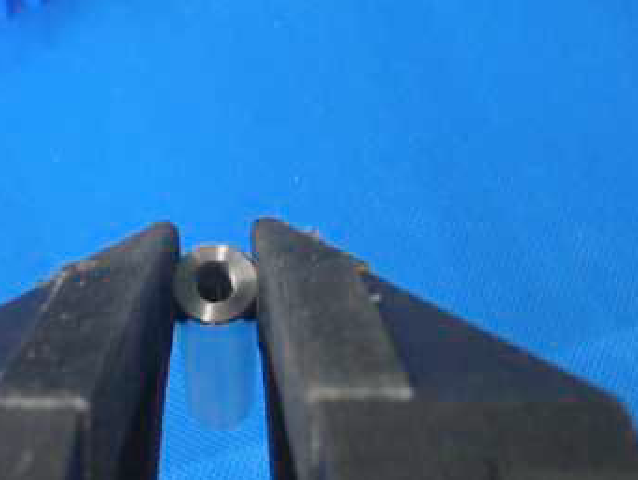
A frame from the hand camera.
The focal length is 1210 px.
<question>What is the Euclidean distance between the shaft seen at [213, 290] and the point at [336, 68]?</question>
<answer>approx. 15.9cm</answer>
<question>Would you say the point at [471, 178] or the shaft seen at [213, 290] is farther from the camera?</question>
<answer>the point at [471, 178]</answer>
<question>What is the true 3D distance from the point at [556, 109] to the point at [471, 178]?</question>
<answer>approx. 3.1cm</answer>
<question>Camera-to-point at [15, 434] range?</question>
<answer>approx. 8.1cm</answer>
<question>Please tell me the depth of the point at [413, 454] as seen from the camera.</question>
<answer>approx. 8.1cm</answer>
<question>Next, the distance between the point at [239, 45] and the point at [392, 172].</question>
<answer>approx. 5.3cm</answer>
<question>Please report the distance between the lens and the point at [556, 109].</question>
<answer>approx. 30.3cm</answer>
